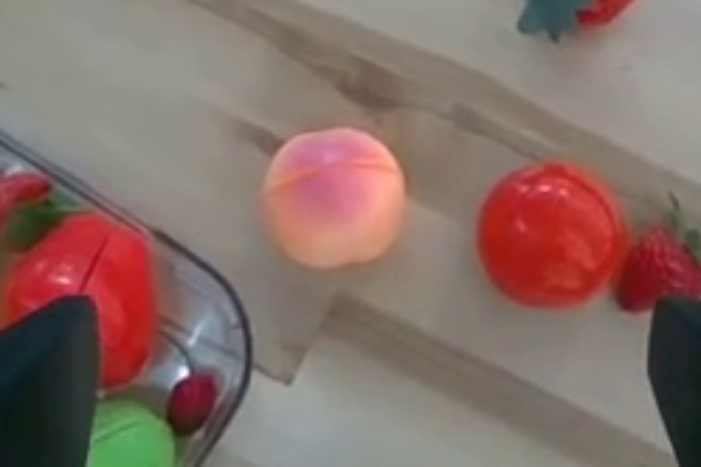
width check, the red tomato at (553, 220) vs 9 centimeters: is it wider No.
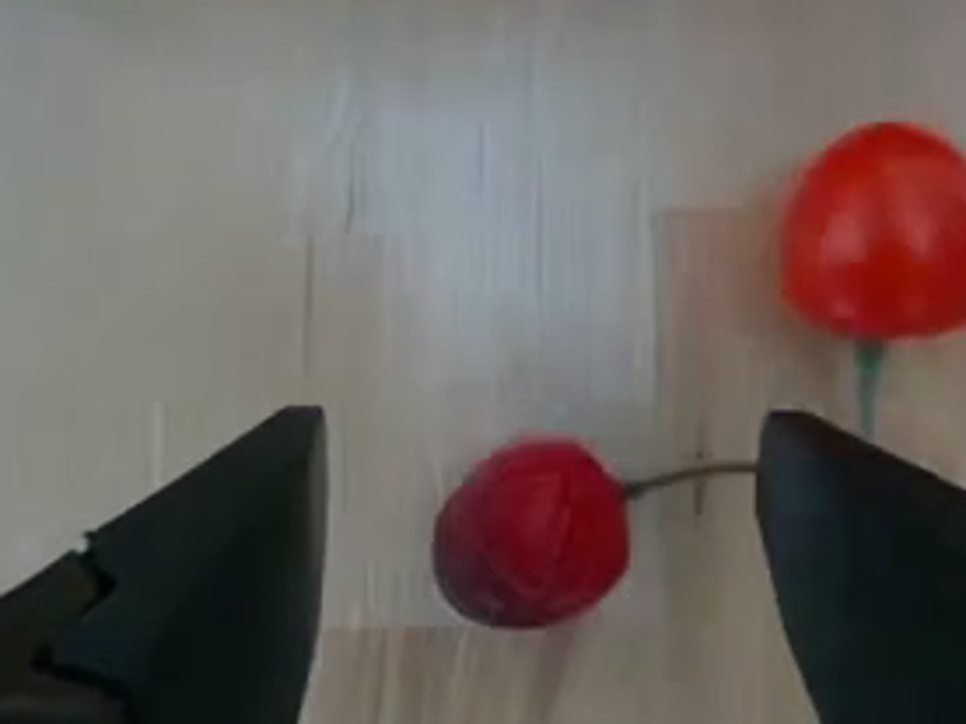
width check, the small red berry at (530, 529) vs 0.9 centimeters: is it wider Yes.
